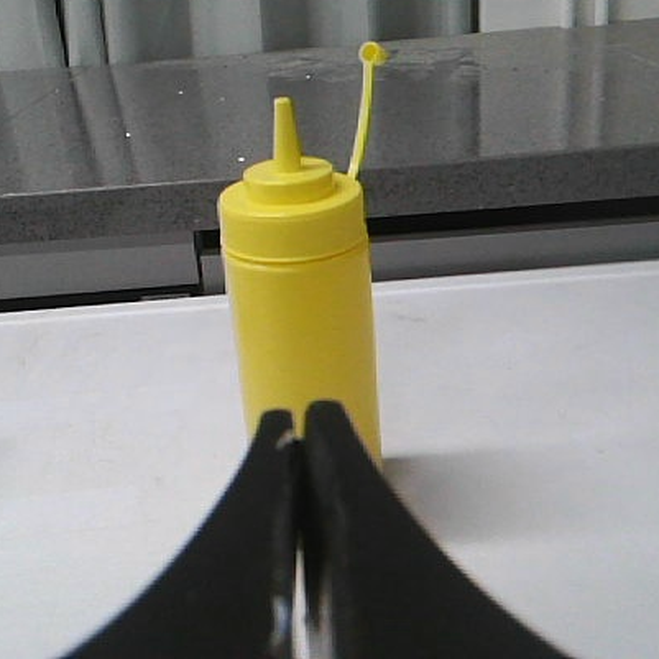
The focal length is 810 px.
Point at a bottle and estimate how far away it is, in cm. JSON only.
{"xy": [296, 257], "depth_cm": 31.4}
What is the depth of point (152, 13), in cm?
118.6
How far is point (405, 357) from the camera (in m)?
0.520
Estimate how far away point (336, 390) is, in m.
0.339
